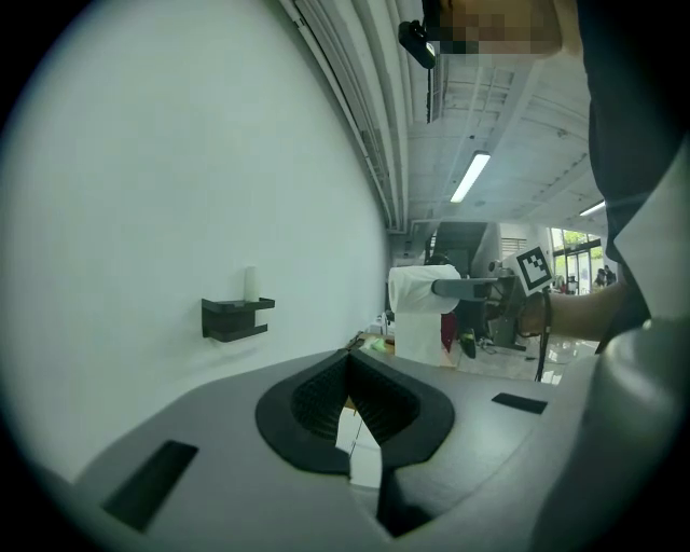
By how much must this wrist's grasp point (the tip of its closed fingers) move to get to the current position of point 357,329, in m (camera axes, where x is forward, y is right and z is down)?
(1.593, 0.123, 0.546)

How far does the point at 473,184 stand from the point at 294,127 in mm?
3499

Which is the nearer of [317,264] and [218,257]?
[218,257]

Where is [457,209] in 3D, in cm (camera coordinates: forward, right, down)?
(353.8, 288.2, -165.5)

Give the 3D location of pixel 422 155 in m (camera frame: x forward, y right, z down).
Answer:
(2.153, 1.243, -1.920)

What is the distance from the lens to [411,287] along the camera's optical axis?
256mm

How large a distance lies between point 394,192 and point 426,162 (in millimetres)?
775

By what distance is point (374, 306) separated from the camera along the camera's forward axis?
270.1 cm

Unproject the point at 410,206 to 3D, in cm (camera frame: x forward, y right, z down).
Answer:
(376.1, 162.9, -170.0)

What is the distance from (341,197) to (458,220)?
4.361m

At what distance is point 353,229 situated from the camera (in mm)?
1539

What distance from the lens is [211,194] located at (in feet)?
1.097

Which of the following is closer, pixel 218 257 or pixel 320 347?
pixel 218 257

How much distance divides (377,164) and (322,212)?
1739 millimetres

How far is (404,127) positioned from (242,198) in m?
1.741

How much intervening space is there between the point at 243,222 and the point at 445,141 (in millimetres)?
2841

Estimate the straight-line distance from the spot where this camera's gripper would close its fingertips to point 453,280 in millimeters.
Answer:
195

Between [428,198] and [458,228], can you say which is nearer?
[428,198]

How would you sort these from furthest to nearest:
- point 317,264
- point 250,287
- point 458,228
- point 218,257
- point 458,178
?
point 458,228, point 458,178, point 317,264, point 250,287, point 218,257

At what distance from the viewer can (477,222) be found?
153.20 inches

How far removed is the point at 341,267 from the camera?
126.0 cm

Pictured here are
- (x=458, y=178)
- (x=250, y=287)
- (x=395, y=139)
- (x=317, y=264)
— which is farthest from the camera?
(x=458, y=178)

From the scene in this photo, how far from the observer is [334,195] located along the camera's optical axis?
1.118 meters

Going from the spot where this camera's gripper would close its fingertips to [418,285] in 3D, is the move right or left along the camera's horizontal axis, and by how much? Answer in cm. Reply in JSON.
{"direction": "right", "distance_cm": 11.2}

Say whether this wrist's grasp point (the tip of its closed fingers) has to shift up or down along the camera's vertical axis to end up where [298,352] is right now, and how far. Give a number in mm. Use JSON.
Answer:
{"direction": "down", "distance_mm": 318}

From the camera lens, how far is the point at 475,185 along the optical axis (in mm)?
2486

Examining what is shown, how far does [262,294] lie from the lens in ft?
1.745
